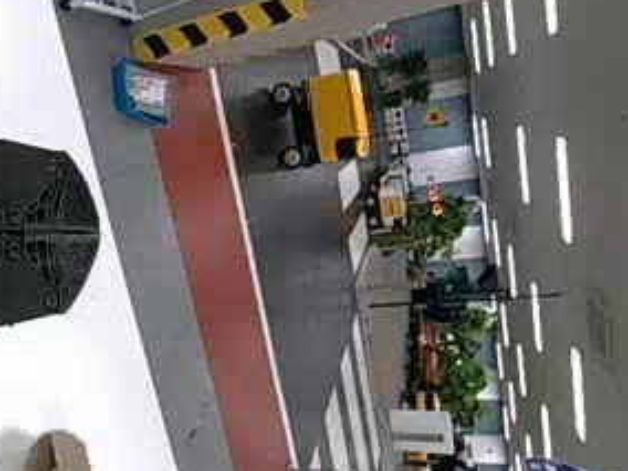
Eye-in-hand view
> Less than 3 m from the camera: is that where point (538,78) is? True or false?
False
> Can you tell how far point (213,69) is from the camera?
Point (213,69) lies at roughly 2.98 m from the camera.
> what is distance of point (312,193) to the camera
From the look of it, point (312,193) is 5.19 m from the camera.
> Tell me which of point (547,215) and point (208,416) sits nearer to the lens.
Of point (547,215) and point (208,416), the camera is closer to point (208,416).
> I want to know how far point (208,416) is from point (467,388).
Going straight from point (208,416) to point (467,388) covers 9.14 m.
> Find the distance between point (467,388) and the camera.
From the lens, point (467,388) is about 10.44 m away.
